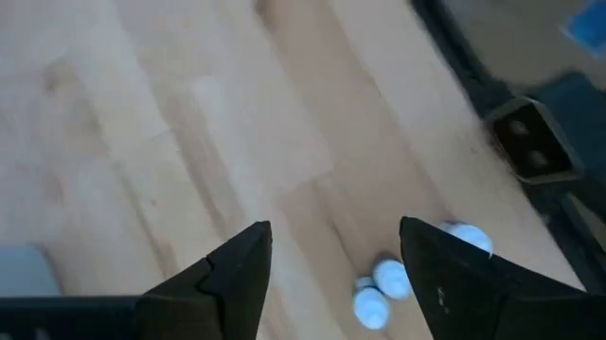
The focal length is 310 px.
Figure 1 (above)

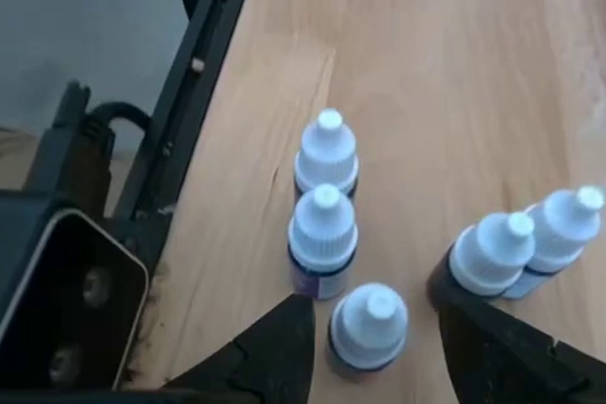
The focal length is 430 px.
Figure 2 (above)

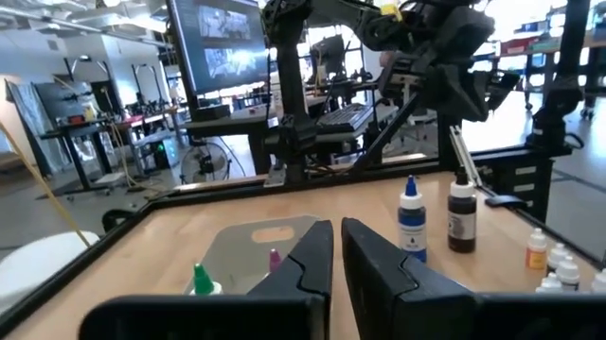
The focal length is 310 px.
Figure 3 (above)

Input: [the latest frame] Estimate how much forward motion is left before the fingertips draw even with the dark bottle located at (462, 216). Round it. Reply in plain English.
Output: 0.26 metres forward.
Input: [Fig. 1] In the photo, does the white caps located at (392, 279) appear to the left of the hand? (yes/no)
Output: No.
